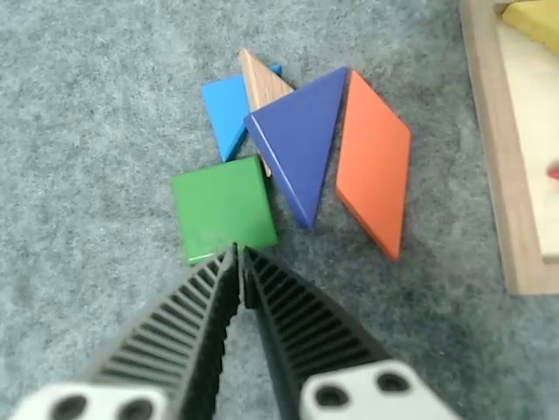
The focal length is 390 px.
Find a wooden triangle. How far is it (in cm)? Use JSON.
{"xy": [261, 80], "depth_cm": 14.8}
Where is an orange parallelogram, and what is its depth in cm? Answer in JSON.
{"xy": [375, 161], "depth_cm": 14.4}
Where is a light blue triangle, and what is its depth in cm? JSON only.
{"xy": [224, 108], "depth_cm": 15.7}
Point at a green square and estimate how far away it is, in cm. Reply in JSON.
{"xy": [223, 209], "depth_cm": 14.1}
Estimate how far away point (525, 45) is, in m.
0.154
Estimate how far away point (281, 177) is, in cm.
14.0
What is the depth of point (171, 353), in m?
0.087
